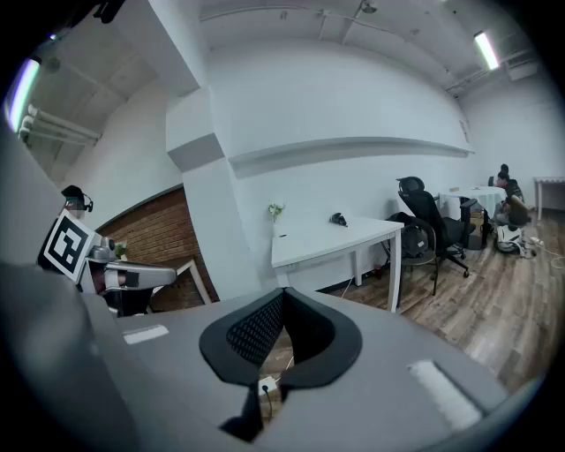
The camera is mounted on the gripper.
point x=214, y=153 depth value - 874 mm.
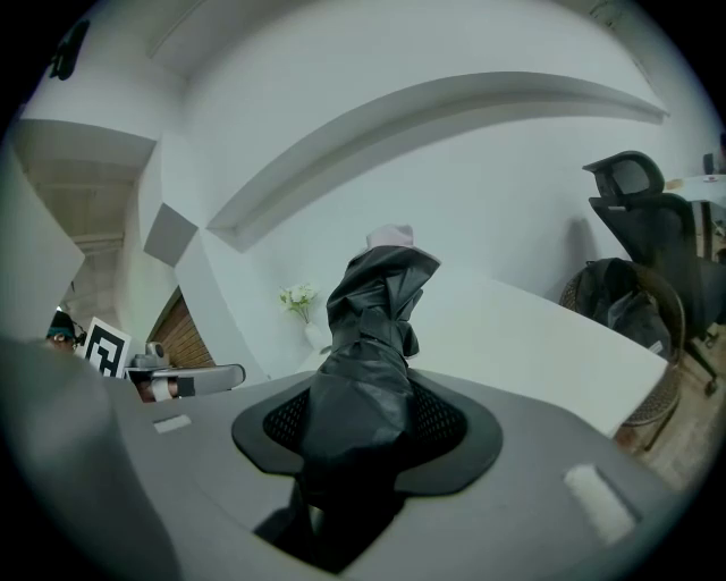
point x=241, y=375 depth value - 166 mm.
